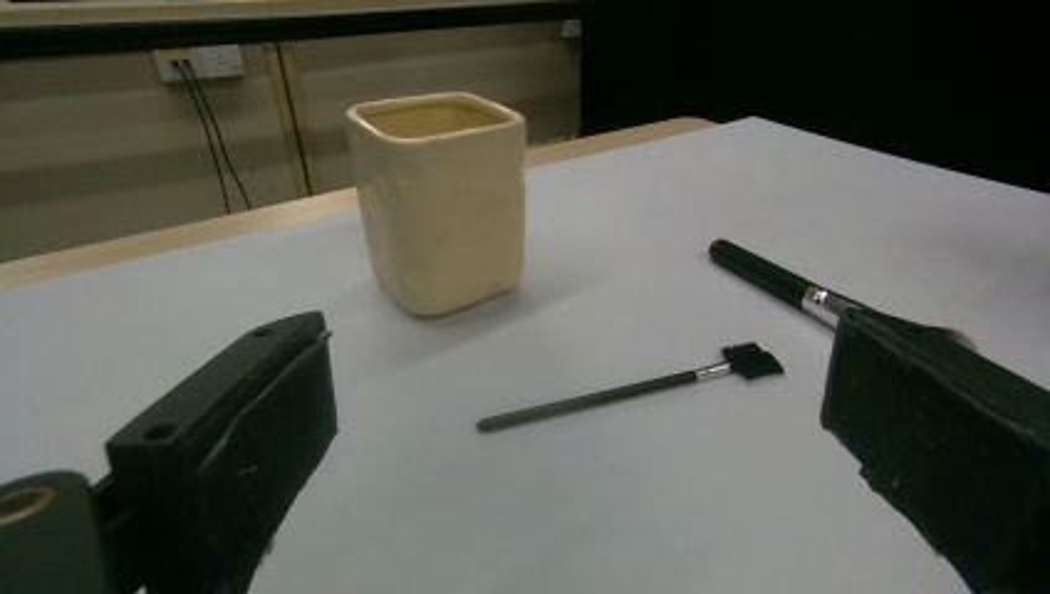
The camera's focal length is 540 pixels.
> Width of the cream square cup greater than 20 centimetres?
No
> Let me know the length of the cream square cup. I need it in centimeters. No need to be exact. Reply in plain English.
The maximum extent of the cream square cup is roughly 13 centimetres.
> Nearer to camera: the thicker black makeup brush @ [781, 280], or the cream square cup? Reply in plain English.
Of the thicker black makeup brush @ [781, 280] and the cream square cup, the camera is closer to the cream square cup.
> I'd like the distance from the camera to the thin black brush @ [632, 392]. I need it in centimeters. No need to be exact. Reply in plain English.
The estimated depth of the thin black brush @ [632, 392] from the camera is 27 centimetres.
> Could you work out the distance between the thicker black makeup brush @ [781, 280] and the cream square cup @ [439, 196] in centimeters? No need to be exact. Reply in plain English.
Between the thicker black makeup brush @ [781, 280] and the cream square cup, the distance is 22 centimetres.
